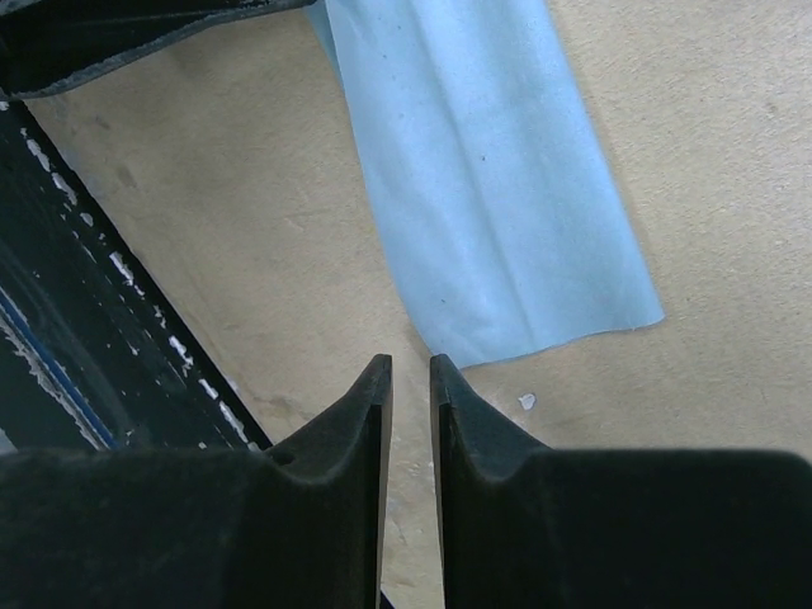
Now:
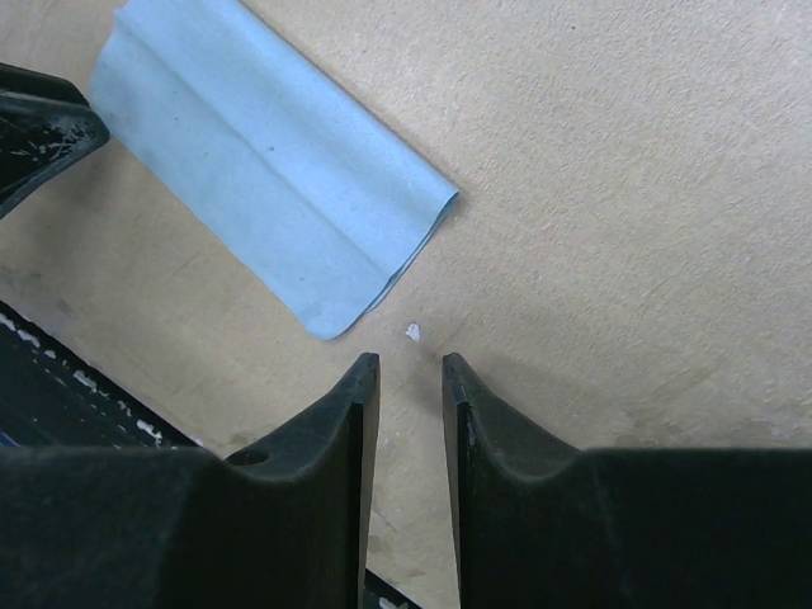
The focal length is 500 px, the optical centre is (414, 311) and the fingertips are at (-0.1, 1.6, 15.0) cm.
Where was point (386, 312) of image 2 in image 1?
[510, 372]
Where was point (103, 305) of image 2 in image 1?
[179, 200]
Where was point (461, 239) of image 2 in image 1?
[626, 348]
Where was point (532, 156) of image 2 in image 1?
[743, 316]
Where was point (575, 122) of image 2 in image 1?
[803, 308]
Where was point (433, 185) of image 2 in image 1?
[648, 302]
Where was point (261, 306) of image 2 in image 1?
[377, 300]
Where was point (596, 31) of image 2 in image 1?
out of view
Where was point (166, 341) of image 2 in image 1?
[242, 276]
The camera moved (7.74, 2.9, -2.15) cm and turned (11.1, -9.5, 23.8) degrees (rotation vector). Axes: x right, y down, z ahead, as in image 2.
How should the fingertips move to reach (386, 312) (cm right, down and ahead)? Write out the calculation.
Match in image 1: (510, 372)
Lens distortion: small
With the camera's turn undone = (510, 372) rotated by (-11.1, 9.5, -23.8) degrees = (642, 410)
Shift in x = 642 - 386 = 256 px
Pixels from centre = 642 - 414 = 228 px
Depth = (focal length × move right - pixels from centre × move ahead) / shift = (500 × 7.74 - 228 × (-2.15)) / 256 = (3870 - (-490.2)) / 256 = 4360.2 / 256 = 17.0 cm
Right of the camera = (x - centre x) × depth / focal length = (386 - 414) × 17.0 / 500 = -1.0 cm
Down from the camera = (y - centre y) × depth / focal length = (312 - 311) × 17.0 / 500 = 0.0 cm
Offset = (right, down, depth) - fingertips = (-1.0, 0.0, 17.0) - (-0.1, 1.6, 15.0) = (-0.9, -1.6, 2.0) cm
Between the fingers? no
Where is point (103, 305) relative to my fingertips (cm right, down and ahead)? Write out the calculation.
Match in image 1: (179, 200)
Lens distortion: small
With the camera's turn undone = (179, 200) rotated by (-11.1, 9.5, -23.8) degrees = (269, 380)
Shift in x = 269 - 103 = 166 px
Pixels from centre = 269 - 414 = -145 px
Depth = (focal length × move right - pixels from centre × move ahead) / shift = (500 × 7.74 - (-145) × (-2.15)) / 166 = (3870 - 311.75) / 166 = 3558.25 / 166 = 21.4 cm
Right of the camera ≈ -13.5 cm
Down from the camera ≈ -0.3 cm
Offset = (right, down, depth) - fingertips = (-13.5, -0.3, 21.4) - (-0.1, 1.6, 15.0) = (-13.4, -1.9, 6.4) cm
Between the fingers? no
